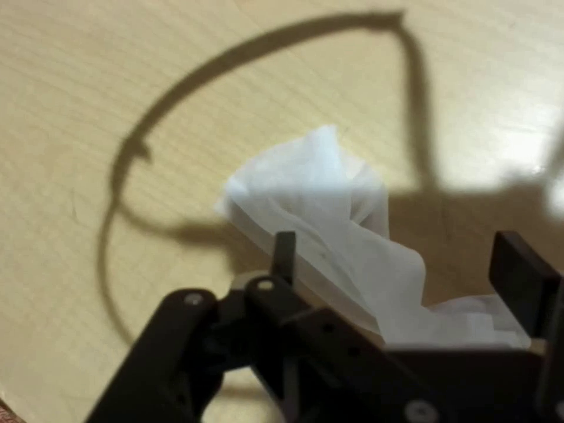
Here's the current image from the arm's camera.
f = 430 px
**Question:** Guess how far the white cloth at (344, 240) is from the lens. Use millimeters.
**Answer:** about 203 mm

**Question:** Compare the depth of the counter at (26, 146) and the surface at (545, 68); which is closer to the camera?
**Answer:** the surface at (545, 68)

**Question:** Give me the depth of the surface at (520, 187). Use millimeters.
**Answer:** about 184 mm

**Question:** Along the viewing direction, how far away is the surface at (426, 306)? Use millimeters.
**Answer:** about 197 mm

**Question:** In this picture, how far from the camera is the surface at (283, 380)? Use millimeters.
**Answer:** about 103 mm

